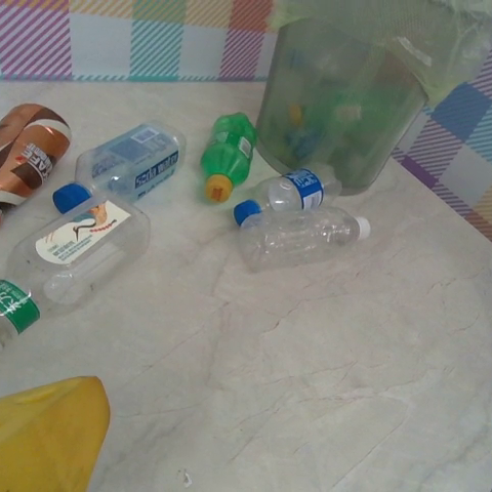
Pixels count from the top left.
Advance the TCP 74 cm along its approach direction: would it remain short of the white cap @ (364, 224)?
No
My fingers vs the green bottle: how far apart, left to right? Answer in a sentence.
It comes to 9.2 cm left.
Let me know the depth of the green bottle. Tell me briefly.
47.8 cm.
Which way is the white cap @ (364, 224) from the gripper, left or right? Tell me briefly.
The white cap @ (364, 224)? right.
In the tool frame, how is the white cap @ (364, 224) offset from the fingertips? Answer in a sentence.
It's 7.4 cm right, 12.2 cm down and 39.2 cm forward in the gripper's frame.
